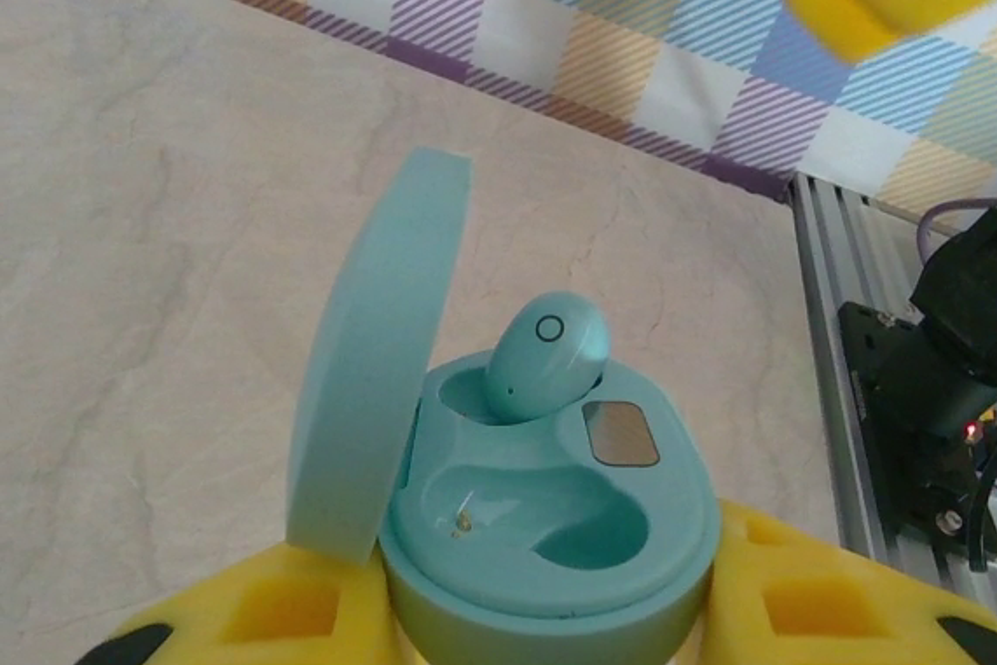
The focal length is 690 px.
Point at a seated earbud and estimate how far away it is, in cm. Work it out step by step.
Location: (549, 360)
Edges: (494, 411), (598, 307)
Size in pixels = sqrt((598 - 494)**2 + (411 - 307)**2) = 147 px
Actual size ~ 2.1 cm
Distance from the camera = focal length * actual size / size in pixels = 690 * 2.1 / 147 = 9.9 cm
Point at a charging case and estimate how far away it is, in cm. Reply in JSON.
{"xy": [526, 514], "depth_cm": 8.0}
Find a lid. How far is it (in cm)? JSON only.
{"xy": [374, 339], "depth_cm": 6.1}
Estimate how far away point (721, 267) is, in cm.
53.0
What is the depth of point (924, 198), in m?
0.694
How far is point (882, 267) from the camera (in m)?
0.602
